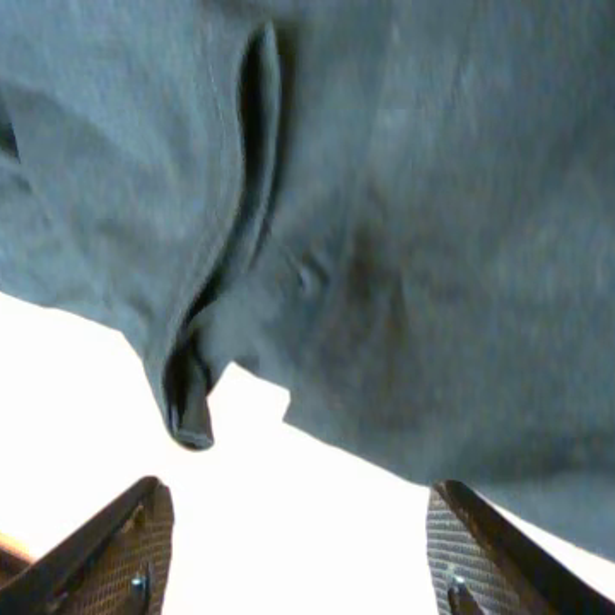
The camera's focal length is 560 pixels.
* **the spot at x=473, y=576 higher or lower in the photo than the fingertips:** lower
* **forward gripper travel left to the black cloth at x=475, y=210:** 0.065m
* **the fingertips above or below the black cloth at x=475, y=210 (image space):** below
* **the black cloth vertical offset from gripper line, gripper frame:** 0.035m up
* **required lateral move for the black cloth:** right
